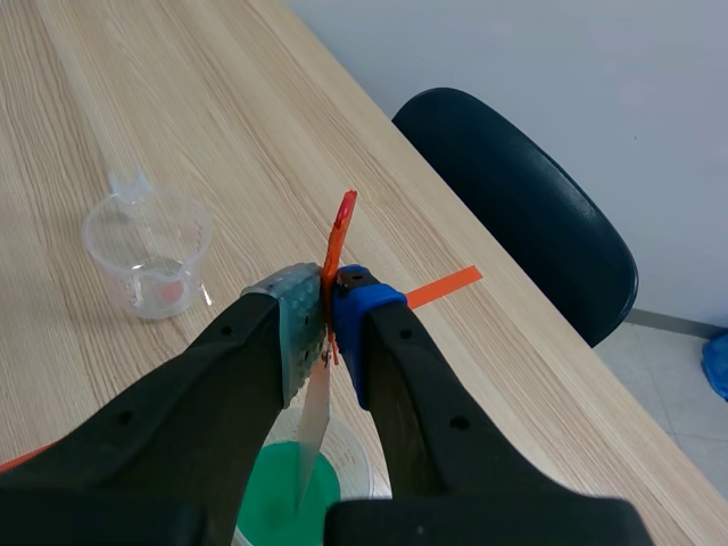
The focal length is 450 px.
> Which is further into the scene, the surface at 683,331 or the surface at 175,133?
The surface at 683,331
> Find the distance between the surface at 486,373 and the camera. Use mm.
~458mm
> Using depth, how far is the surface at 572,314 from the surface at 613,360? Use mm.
~1112mm
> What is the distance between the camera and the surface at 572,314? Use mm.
~552mm
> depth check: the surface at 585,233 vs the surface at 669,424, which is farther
The surface at 669,424
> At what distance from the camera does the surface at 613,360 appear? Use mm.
~1480mm
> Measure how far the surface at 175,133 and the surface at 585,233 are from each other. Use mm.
~520mm
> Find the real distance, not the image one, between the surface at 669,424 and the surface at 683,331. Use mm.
~411mm
